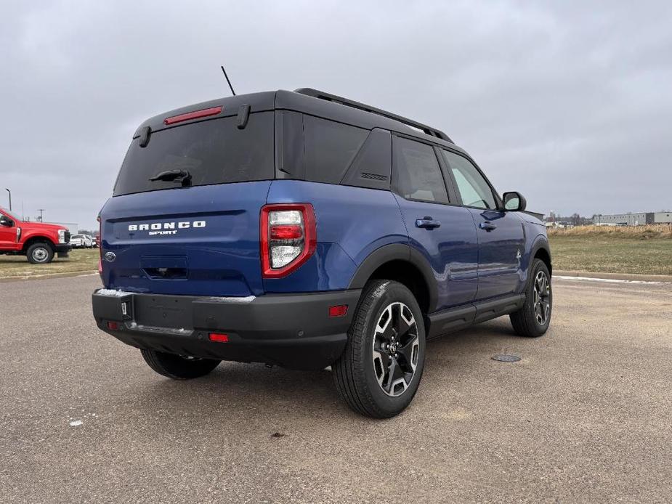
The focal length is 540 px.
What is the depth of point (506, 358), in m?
4.82
